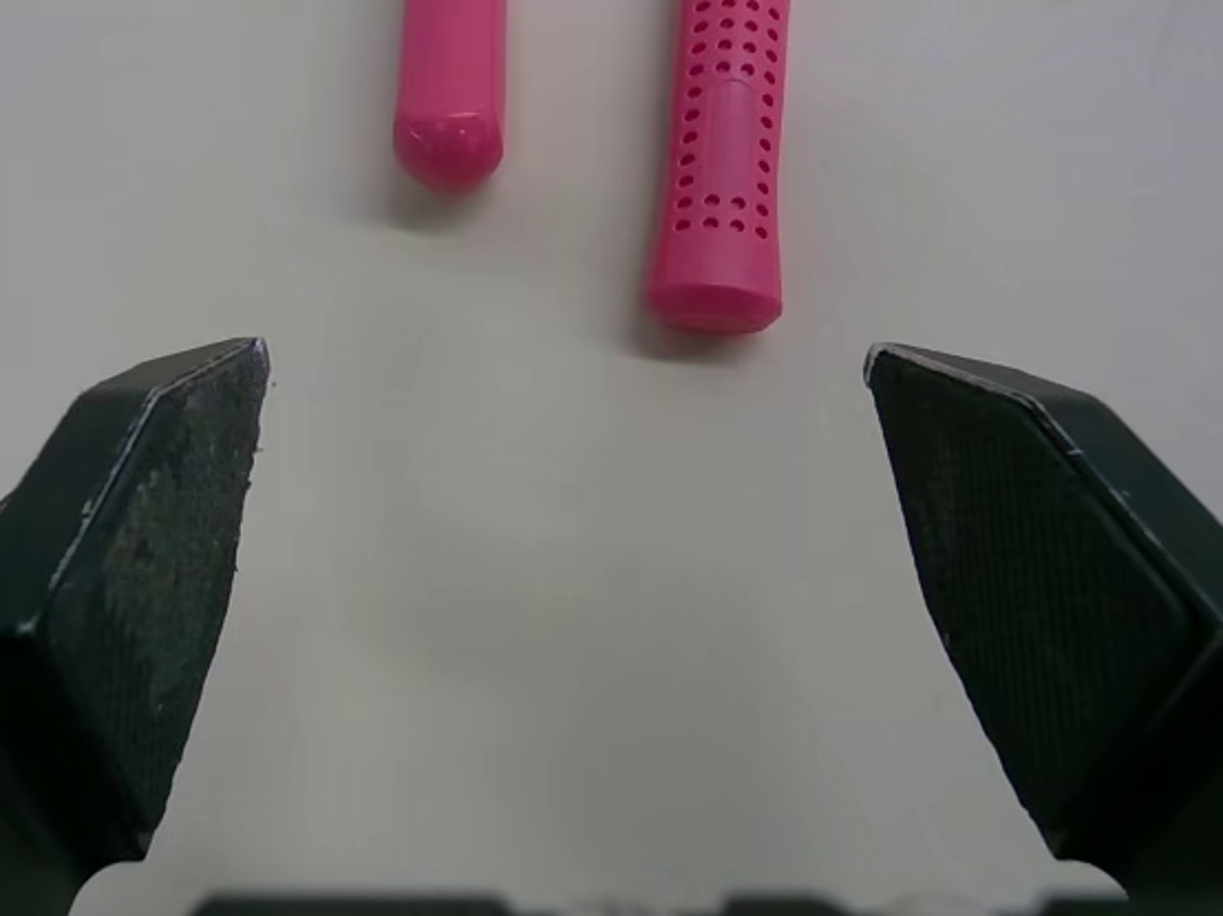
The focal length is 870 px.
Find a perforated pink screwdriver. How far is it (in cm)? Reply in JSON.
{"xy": [714, 272], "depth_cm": 14.6}
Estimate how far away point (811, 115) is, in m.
0.166
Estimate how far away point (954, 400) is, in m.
0.079
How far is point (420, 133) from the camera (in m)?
0.159
